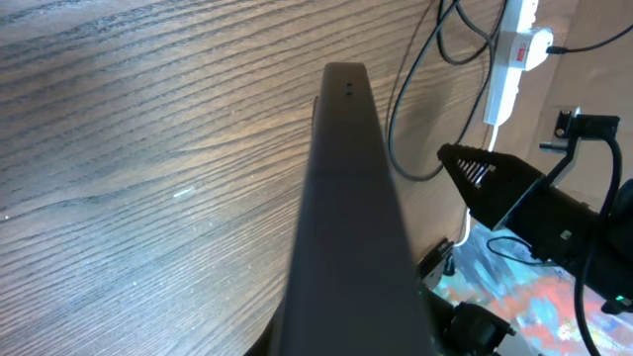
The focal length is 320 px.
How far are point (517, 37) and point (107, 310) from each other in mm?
556

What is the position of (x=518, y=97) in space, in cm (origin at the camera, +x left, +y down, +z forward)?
(-39.6, -16.0, 62.6)

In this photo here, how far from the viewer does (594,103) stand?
69.7 cm

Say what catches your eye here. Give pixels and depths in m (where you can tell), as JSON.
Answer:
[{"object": "socket strip", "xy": [509, 44], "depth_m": 0.455}, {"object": "phone", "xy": [345, 198]}]

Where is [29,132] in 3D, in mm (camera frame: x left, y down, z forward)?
(142, -23, 157)

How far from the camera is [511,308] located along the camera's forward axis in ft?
3.49

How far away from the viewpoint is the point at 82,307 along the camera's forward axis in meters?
0.21

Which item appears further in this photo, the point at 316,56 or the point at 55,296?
the point at 316,56

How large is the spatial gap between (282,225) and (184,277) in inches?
3.76

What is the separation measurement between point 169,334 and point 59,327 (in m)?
0.08

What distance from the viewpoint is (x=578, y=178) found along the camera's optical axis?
2.574 ft

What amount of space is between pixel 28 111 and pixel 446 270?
67.3 cm

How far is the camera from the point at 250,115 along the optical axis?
237 millimetres

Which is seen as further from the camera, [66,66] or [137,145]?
[137,145]

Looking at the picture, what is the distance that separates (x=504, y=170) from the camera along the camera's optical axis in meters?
0.31

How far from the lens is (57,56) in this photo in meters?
0.15

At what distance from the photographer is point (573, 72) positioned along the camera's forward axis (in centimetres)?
70.6

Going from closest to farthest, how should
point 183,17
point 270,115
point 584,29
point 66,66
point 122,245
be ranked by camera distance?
point 66,66 → point 183,17 → point 122,245 → point 270,115 → point 584,29
